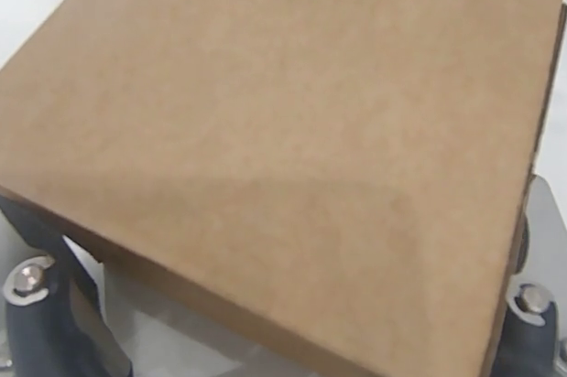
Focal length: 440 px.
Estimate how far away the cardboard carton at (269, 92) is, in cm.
8.6
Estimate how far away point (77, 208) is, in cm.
7.4
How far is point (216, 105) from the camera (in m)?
0.082
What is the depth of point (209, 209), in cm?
7.4
